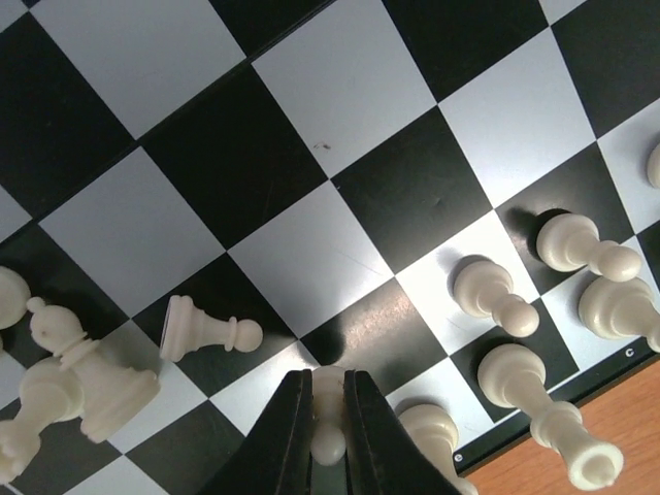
**Estimate the distance from the camera to the surface at (75,245). Give it in cm.**
9.8 cm

**Taking depth into account, what's the distance between the surface at (522,334) and the surface at (62,155)? Give it in cm.**
11.3 cm

**How far back from the lens is the surface at (233,29)? Give it in cm.**
8.7 cm

**How long would a straight line from the surface at (233,29) to the surface at (304,249) be? Give it in cm.**
5.3 cm

**Taking depth into account, what's the distance between the surface at (551,78) and the surface at (63,92)? Give it in cm.**
11.4 cm

**How far into the scene is the surface at (304,249), counting from the camera? Give it in cm.**
10.4 cm

